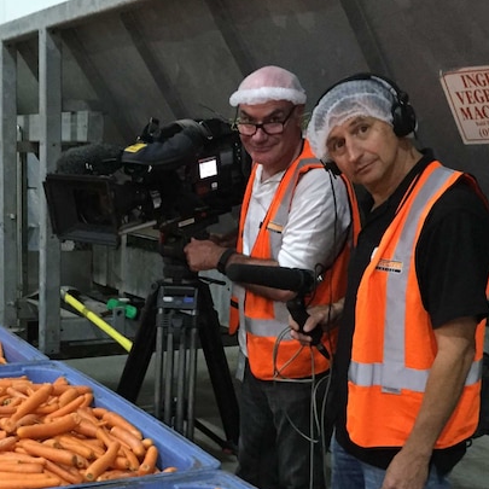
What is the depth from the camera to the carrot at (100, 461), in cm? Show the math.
Edge pixels: (119, 445), (86, 480)
Actual size across the view ≈ 12.8 cm
Apparent size = √((119 − 86)² + (480 − 445)²) = 48 px
Focal length ≈ 750 px
Distance = focal length × actual size / apparent size = 750 × 12.8 / 48 = 200.0 cm
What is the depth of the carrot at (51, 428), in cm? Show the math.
Edge pixels: (17, 435), (79, 419)
Actual size across the view ≈ 18.7 cm
Apparent size = √((79 − 17)² + (435 − 419)²) = 64 px
Distance = focal length × actual size / apparent size = 750 × 18.7 / 64 = 219.1 cm
